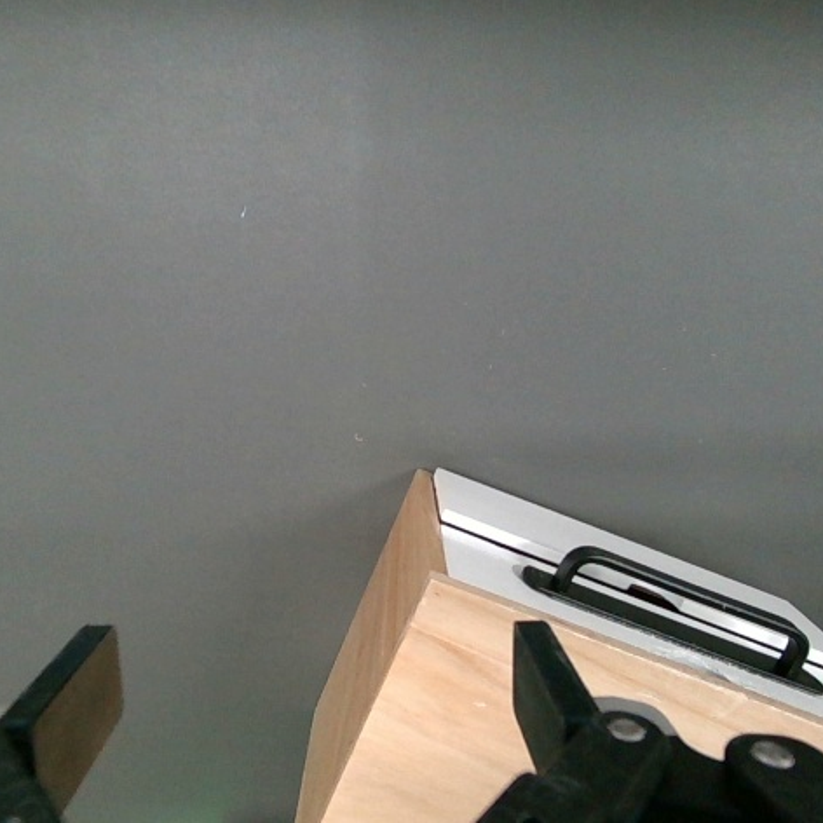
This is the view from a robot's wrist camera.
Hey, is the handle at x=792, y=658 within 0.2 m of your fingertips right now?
nope
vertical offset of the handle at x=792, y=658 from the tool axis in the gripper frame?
down by 0.114 m
